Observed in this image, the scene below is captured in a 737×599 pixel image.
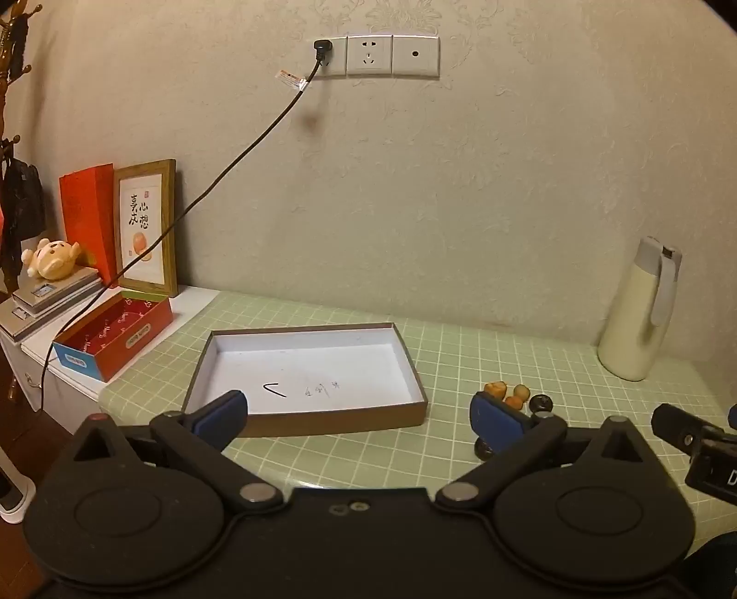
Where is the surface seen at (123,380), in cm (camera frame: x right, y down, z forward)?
(-42.6, 12.2, 49.6)

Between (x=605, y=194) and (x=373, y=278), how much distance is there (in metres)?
0.522

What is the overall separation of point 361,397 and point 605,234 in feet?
1.866

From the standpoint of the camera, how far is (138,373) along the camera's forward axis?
1.697ft

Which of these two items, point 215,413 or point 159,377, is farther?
point 159,377

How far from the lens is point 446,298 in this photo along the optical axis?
0.709 m

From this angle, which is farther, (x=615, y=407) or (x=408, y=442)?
(x=615, y=407)

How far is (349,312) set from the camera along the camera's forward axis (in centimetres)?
73.8

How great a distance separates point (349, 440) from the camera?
435 mm

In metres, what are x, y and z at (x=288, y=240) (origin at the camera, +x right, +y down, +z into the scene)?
(-0.164, -0.158, 0.738)

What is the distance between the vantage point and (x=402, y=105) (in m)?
0.555

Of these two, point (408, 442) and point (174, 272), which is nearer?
point (408, 442)

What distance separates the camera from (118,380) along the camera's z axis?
49.3 centimetres

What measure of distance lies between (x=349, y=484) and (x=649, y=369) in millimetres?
629

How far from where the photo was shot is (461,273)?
0.677 metres

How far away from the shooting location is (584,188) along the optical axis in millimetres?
531

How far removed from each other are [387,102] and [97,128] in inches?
35.54
